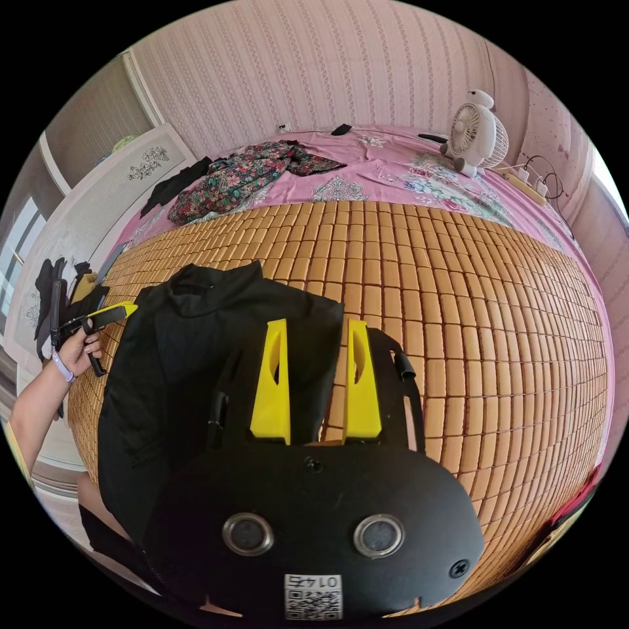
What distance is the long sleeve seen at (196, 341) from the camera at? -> 25.4 centimetres or so.
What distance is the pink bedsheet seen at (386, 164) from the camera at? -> 42.2 centimetres or so.
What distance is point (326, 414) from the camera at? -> 18.6 centimetres or so.
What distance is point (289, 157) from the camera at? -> 50.5 centimetres or so.
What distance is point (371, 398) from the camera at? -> 6.8 centimetres or so.
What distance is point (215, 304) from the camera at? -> 26.9 centimetres or so.
